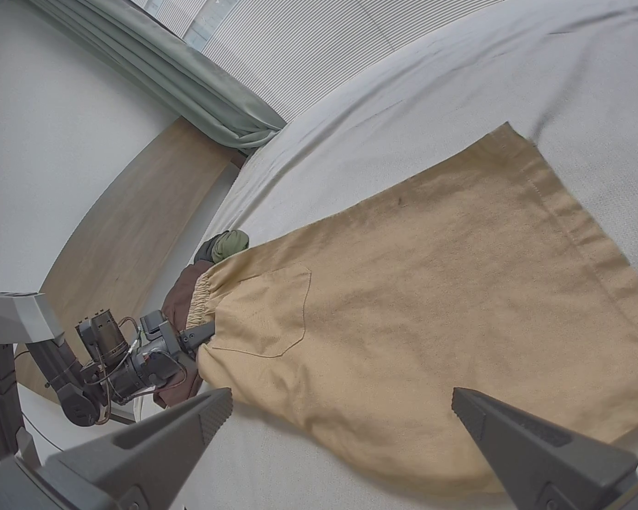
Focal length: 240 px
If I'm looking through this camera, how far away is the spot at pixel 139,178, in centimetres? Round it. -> Approx. 93 cm
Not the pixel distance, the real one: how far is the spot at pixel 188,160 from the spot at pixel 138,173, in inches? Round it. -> Approx. 11 in
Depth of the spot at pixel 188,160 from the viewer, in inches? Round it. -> Approx. 44 in
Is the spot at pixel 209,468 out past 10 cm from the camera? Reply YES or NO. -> YES
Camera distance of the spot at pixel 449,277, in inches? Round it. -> Approx. 7 in
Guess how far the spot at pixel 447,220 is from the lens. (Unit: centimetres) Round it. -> Approx. 19 cm
